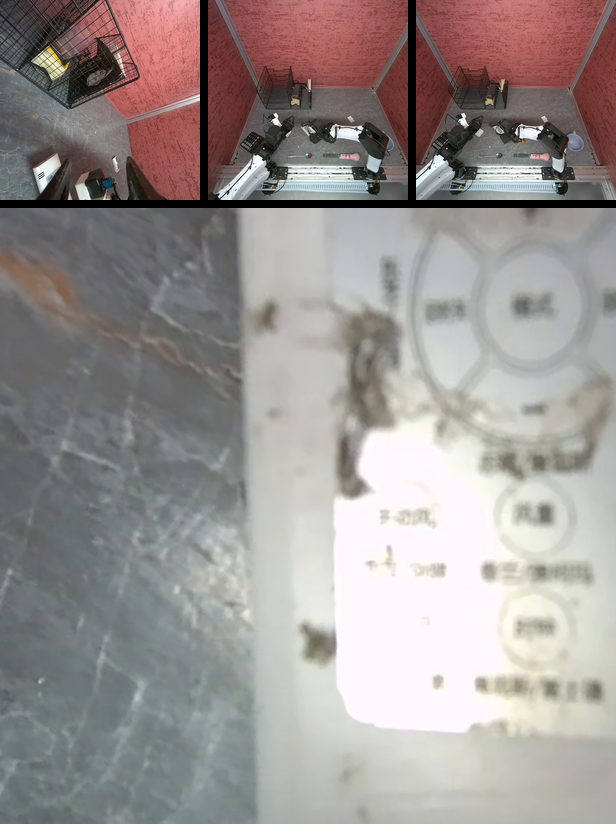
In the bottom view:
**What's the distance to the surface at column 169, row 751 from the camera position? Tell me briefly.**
Looks like 12.1cm.

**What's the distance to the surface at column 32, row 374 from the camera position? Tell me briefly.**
Looks like 12.6cm.

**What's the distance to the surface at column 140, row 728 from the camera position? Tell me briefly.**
Looks like 12.2cm.

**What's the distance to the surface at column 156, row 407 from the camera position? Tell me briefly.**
Looks like 11.7cm.

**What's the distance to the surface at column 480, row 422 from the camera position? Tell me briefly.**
Looks like 5.7cm.

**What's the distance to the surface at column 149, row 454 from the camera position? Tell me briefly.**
Looks like 11.9cm.

